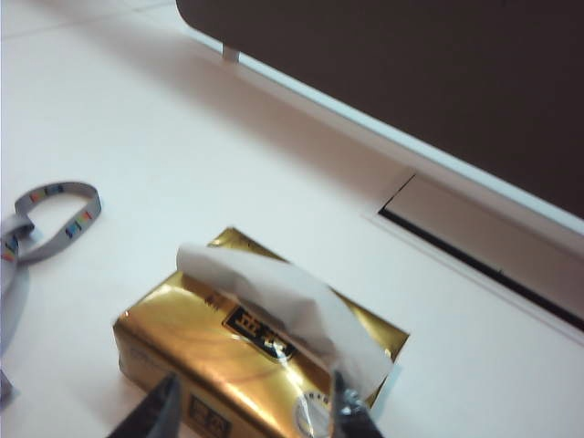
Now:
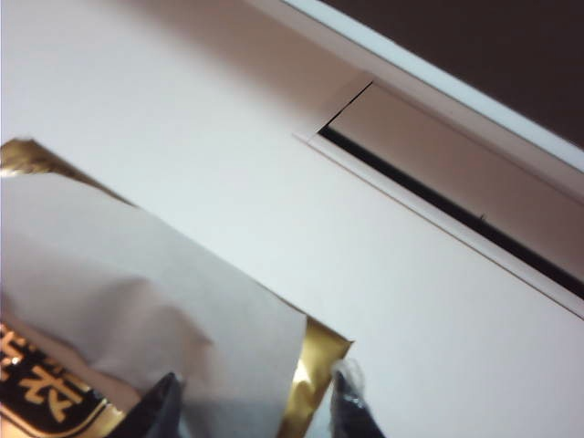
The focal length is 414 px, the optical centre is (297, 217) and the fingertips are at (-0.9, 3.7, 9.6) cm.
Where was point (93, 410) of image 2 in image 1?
[292, 351]
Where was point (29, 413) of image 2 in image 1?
[267, 350]
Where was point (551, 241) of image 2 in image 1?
[555, 287]
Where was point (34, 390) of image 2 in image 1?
[267, 340]
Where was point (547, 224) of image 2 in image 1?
[551, 275]
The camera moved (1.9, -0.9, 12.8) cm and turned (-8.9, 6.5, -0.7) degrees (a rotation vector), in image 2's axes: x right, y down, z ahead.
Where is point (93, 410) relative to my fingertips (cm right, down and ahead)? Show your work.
Same point in image 1: (292, 351)
Lens distortion: small
Corrected for the turn = (292, 351) rotated by (8.9, -6.5, 0.7) degrees = (245, 283)
Disparity in x = 245 - 93 = 152 px
Pixels from centre = 245 - 297 = -52 px
Depth = (focal length × move right - pixels from centre × move ahead) / disparity = (414 × 1.9 - (-52) × 12.8) / 152 = (786.6 - (-665.6)) / 152 = 1452.2 / 152 = 9.6 cm
Right of the camera = (x - centre x) × depth / focal length = (93 - 297) × 9.6 / 414 = -4.7 cm
Down from the camera = (y - centre y) × depth / focal length = (410 - 217) × 9.6 / 414 = 4.5 cm
From the fingertips = (right, down, depth) - fingertips = (-4.7, 4.5, 9.6) - (-0.9, 3.7, 9.6) = (-3.8, 0.8, 0.0) cm
Between the fingers? maybe
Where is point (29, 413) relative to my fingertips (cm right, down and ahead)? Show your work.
Same point in image 1: (267, 350)
Lens distortion: small
Corrected for the turn = (267, 350) rotated by (8.9, -6.5, 0.7) degrees = (220, 283)
Disparity in x = 220 - 29 = 191 px
Pixels from centre = 220 - 297 = -77 px
Depth = (focal length × move right - pixels from centre × move ahead) / disparity = (414 × 1.9 - (-77) × 12.8) / 191 = (786.6 - (-985.6)) / 191 = 1772.2 / 191 = 9.3 cm
Right of the camera = (x - centre x) × depth / focal length = (29 - 297) × 9.3 / 414 = -6.0 cm
Down from the camera = (y - centre y) × depth / focal length = (413 - 217) × 9.3 / 414 = 4.4 cm
From the fingertips = (right, down, depth) - fingertips = (-6.0, 4.4, 9.3) - (-0.9, 3.7, 9.6) = (-5.1, 0.7, -0.3) cm
Between the fingers? no
